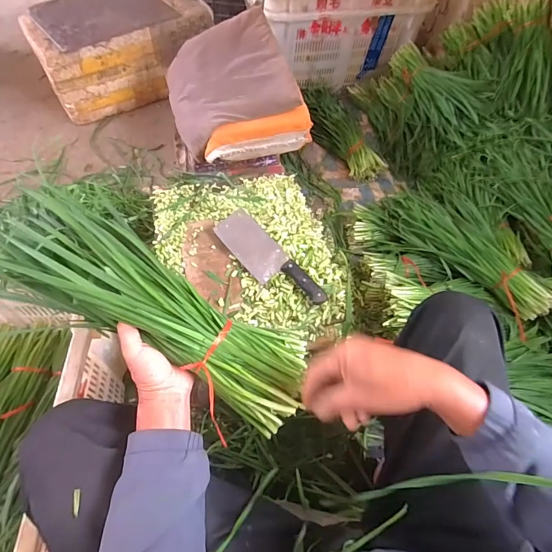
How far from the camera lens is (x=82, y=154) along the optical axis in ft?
4.505

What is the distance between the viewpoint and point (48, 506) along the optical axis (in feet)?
1.336

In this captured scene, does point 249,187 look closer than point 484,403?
No

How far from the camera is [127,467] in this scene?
0.410 meters

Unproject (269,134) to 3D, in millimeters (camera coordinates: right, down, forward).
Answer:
(-21, -408, 1020)

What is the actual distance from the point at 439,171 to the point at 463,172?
99mm

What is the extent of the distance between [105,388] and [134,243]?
40.5cm

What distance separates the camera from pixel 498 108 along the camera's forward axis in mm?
1093

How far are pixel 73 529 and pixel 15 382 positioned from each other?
1.312 feet

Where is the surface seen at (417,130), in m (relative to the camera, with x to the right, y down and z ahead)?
(0.497, -0.512, 1.247)

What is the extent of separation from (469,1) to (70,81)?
1449 mm

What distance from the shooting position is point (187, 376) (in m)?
0.476

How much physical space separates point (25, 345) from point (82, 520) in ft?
1.544

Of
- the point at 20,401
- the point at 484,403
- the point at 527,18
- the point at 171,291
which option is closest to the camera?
the point at 484,403

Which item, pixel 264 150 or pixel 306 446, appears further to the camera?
pixel 264 150

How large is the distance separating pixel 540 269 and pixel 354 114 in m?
0.907

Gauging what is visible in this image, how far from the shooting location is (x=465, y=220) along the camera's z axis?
1022mm

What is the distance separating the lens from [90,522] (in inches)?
15.87

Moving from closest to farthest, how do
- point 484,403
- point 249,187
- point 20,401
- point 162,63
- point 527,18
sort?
1. point 484,403
2. point 20,401
3. point 249,187
4. point 527,18
5. point 162,63

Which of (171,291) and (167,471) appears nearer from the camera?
(167,471)

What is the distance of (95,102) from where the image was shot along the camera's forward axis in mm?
1358

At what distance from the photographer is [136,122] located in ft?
4.757

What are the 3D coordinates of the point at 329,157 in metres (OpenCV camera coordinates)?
(0.201, -0.454, 1.359)
